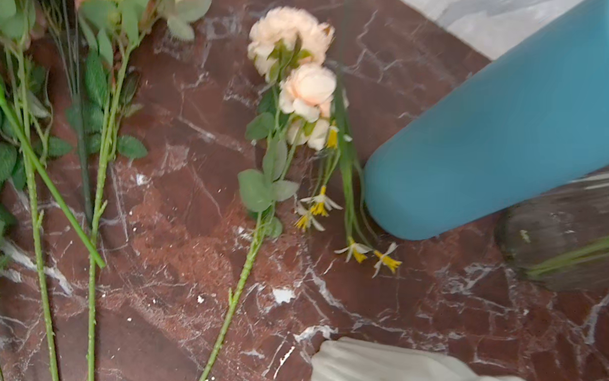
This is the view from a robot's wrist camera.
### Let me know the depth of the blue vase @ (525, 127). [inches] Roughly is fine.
The camera is 9 inches from the blue vase @ (525, 127).

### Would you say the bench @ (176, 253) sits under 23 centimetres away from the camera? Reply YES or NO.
NO.

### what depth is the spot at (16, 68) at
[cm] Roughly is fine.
That's 29 centimetres.

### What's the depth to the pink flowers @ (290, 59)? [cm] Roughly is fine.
The camera is 34 centimetres from the pink flowers @ (290, 59).

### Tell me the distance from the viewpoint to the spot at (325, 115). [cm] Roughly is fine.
Around 35 centimetres.

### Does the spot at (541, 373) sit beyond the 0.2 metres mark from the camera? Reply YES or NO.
YES.

